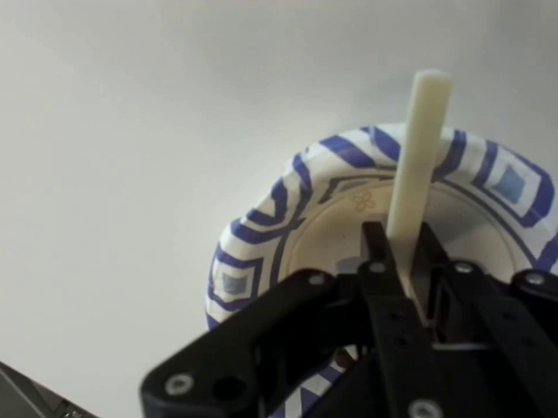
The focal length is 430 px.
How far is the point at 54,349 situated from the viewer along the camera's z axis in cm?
26.2

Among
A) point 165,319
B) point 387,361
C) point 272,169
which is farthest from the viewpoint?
point 165,319

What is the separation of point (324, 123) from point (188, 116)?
0.057 m

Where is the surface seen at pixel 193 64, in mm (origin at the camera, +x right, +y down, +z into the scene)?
(-33, -57, 171)

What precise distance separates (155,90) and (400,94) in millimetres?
98

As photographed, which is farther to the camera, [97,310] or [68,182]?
[97,310]

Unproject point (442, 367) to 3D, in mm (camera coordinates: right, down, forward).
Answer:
(34, 33, 85)

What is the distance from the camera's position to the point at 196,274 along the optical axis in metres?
0.215

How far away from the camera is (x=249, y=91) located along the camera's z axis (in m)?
0.171

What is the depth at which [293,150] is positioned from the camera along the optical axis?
0.580ft

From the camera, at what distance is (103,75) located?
18.2 cm

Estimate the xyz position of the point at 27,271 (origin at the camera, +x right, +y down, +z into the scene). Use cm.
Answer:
(-13.3, 3.3, 23.9)

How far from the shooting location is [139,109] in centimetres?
18.5

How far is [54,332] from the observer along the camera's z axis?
0.839 ft

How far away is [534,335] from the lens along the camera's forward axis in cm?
8.6

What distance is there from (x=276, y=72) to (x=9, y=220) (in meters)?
0.158

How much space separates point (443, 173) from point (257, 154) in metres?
0.077

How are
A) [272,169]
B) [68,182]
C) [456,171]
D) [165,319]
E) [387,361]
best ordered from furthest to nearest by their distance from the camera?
[165,319]
[68,182]
[272,169]
[456,171]
[387,361]

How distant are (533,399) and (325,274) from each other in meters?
0.063

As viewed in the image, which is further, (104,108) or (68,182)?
(68,182)

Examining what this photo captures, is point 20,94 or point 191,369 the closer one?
point 191,369

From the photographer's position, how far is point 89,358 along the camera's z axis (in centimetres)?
25.9

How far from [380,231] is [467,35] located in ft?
0.248
